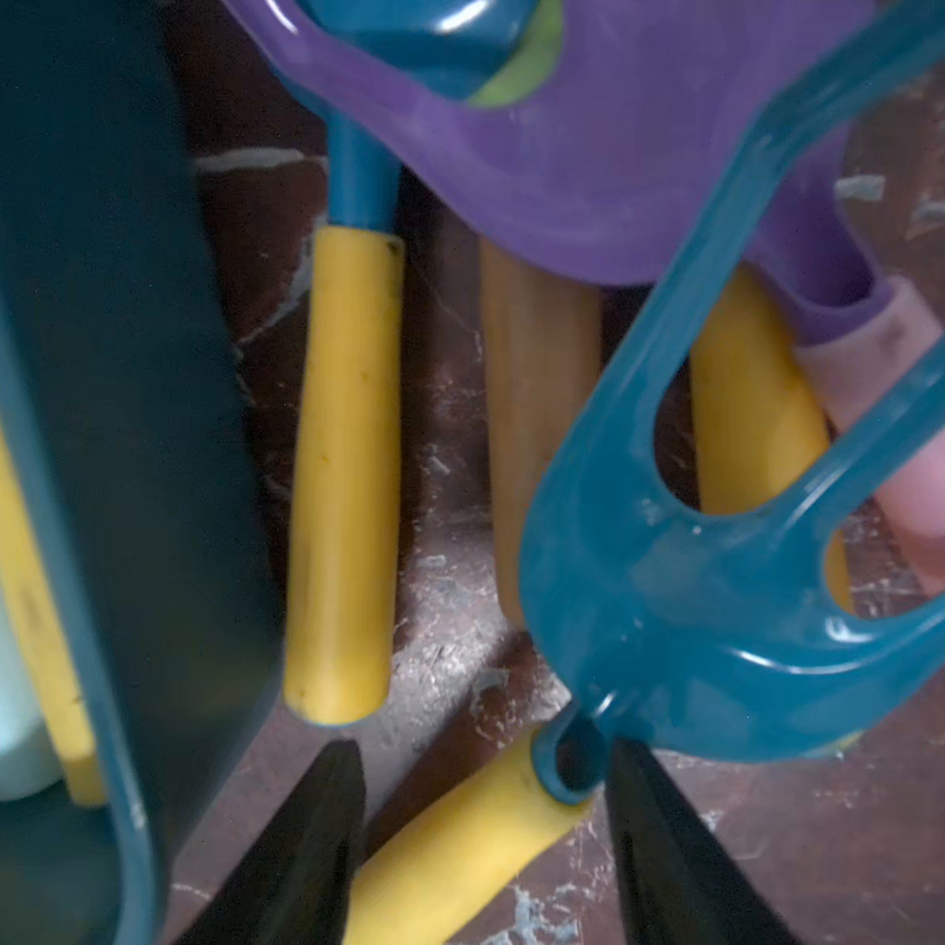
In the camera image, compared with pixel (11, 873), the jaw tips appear higher.
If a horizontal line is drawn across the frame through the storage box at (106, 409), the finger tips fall below it.
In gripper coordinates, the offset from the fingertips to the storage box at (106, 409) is 5.8 cm left, 5.8 cm up and 1.4 cm forward.
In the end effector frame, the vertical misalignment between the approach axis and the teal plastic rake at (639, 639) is 2.3 cm up.
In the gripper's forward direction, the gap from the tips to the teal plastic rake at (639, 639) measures 0.6 cm.
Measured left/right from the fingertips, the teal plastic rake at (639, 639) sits 2.6 cm right.
